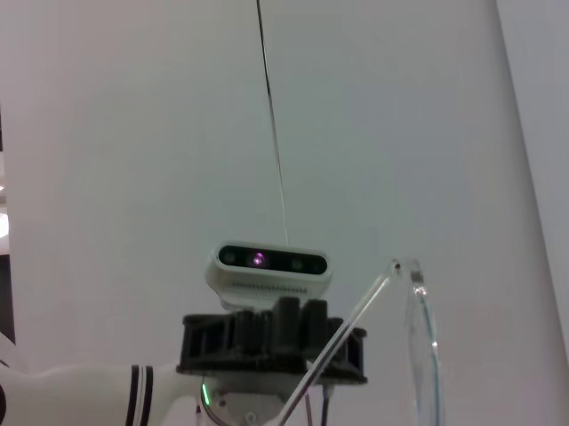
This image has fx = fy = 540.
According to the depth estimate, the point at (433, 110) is 0.862 metres from the camera.
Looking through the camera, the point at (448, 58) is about 0.870 metres away.
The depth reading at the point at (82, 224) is 0.816 metres.
